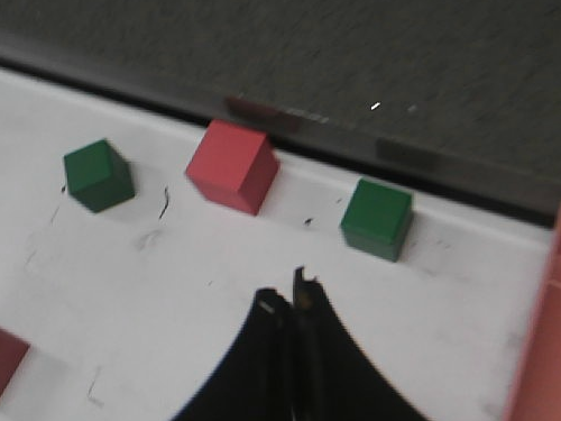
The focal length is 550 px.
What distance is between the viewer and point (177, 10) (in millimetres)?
549

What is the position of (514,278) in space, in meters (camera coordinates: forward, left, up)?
(0.468, -0.195, -0.057)

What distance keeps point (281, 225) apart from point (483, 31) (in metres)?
0.25

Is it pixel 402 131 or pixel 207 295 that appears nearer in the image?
pixel 402 131

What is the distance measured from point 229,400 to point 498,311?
43.2 centimetres

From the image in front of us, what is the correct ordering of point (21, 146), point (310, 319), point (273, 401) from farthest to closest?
1. point (21, 146)
2. point (310, 319)
3. point (273, 401)

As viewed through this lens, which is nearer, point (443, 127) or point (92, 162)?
point (443, 127)

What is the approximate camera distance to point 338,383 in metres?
0.08

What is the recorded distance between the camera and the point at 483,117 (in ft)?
1.42

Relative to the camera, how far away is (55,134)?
0.64m

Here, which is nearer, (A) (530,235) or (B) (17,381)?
(A) (530,235)

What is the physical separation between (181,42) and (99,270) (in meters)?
0.24

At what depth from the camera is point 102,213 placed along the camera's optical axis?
0.59m

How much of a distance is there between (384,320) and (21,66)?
21.47 inches

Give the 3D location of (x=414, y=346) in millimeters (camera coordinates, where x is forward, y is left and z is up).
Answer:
(466, -111, -112)

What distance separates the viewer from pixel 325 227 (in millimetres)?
524

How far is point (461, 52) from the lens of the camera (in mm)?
459

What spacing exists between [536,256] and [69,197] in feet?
1.54

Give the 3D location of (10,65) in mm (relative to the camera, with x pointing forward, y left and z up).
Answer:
(706, 347, 186)

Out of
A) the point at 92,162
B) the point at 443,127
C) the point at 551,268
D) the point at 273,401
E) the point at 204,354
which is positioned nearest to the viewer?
the point at 273,401

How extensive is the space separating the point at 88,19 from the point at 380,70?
0.32 meters

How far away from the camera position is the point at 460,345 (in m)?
0.46

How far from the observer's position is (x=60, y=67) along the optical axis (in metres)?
0.63
